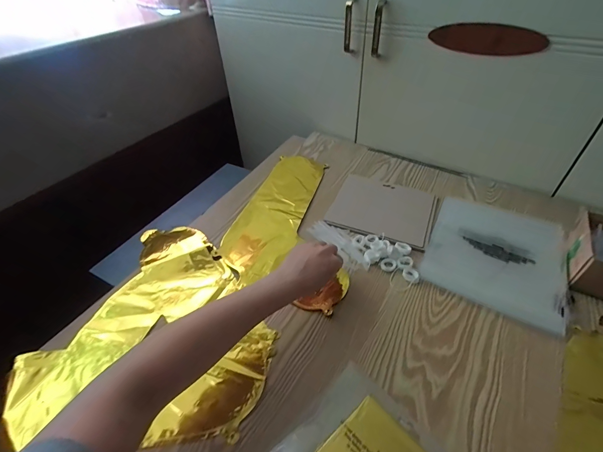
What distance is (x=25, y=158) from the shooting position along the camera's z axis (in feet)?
2.602

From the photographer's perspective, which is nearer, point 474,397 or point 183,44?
point 474,397

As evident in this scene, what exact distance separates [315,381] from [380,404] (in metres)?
0.085

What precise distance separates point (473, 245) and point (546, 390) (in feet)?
0.789

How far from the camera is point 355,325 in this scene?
1.512ft

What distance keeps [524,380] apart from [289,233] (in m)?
0.416

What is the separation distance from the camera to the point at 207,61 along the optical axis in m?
1.152

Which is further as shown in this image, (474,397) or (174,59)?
(174,59)

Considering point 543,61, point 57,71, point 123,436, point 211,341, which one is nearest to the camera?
point 123,436

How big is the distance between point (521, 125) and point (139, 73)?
3.366 feet

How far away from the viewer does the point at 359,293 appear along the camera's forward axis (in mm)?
500

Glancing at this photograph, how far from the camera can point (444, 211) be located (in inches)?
24.05

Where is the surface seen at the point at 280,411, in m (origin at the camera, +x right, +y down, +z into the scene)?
(-0.026, 0.228, 0.383)

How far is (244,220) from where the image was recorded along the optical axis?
61.8 centimetres

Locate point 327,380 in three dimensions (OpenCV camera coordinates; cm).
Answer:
(3.4, 20.3, 40.6)

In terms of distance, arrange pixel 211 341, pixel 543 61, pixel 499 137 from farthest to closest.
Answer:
pixel 499 137, pixel 543 61, pixel 211 341

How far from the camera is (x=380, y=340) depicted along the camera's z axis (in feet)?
1.450

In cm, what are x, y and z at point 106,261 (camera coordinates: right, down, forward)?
(-37.6, 6.8, 59.9)

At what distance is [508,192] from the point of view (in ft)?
2.192

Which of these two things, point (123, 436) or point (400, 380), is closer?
point (123, 436)

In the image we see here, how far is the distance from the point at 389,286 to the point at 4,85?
0.871m

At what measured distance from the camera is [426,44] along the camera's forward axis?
60.6cm

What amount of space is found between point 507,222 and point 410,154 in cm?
25.4
